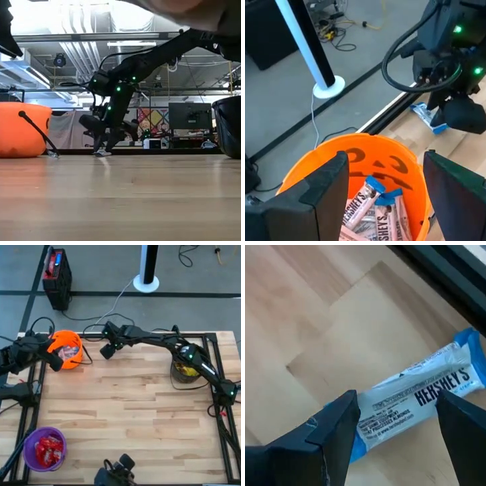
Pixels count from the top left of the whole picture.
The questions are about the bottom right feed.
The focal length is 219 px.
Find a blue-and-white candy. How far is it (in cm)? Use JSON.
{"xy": [419, 395], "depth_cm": 11.3}
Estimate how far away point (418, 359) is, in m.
0.13
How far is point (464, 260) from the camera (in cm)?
11.5
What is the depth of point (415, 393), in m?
0.11
